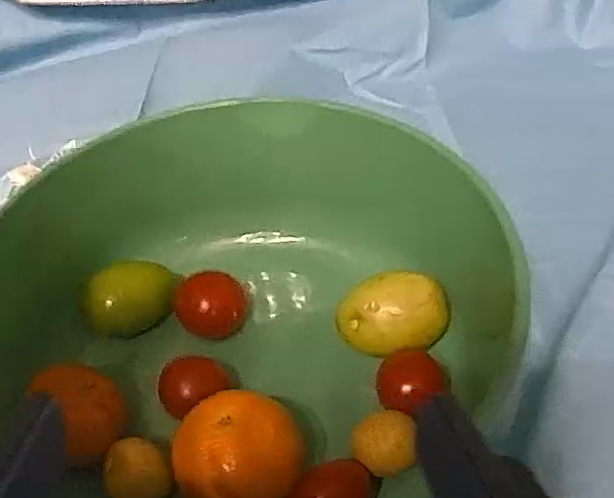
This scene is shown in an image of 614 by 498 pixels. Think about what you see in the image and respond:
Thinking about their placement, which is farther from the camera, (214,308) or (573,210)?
(573,210)

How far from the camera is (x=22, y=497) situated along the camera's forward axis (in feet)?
0.269

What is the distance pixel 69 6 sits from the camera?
1.634ft

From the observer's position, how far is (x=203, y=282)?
0.824 ft

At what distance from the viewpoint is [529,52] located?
0.448 m

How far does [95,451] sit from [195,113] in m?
0.153

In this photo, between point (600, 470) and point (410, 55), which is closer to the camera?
point (600, 470)

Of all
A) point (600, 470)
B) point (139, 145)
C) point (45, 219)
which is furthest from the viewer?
point (139, 145)

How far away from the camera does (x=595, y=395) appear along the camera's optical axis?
8.34 inches

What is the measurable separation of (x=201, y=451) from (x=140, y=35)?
457mm

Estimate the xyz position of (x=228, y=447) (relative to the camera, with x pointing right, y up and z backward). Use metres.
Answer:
(-0.025, -0.064, -0.179)

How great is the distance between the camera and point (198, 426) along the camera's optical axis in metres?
0.187

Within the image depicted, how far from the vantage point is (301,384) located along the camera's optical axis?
23.9 cm

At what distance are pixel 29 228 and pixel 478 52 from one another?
364 millimetres

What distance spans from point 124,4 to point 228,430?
46.4 cm

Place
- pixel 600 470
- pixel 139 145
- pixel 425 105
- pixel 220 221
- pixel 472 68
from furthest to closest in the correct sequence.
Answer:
pixel 472 68, pixel 425 105, pixel 220 221, pixel 139 145, pixel 600 470

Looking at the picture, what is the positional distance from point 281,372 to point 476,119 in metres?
0.237

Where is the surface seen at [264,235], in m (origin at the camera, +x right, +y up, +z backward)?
(-0.021, 0.006, -0.283)

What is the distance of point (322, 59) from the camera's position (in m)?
0.391

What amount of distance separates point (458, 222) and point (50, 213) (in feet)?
0.562

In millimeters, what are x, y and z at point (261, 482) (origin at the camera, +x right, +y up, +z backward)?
(-14, -76, -179)

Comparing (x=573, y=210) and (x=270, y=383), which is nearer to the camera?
(x=270, y=383)

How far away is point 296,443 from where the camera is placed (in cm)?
19.1
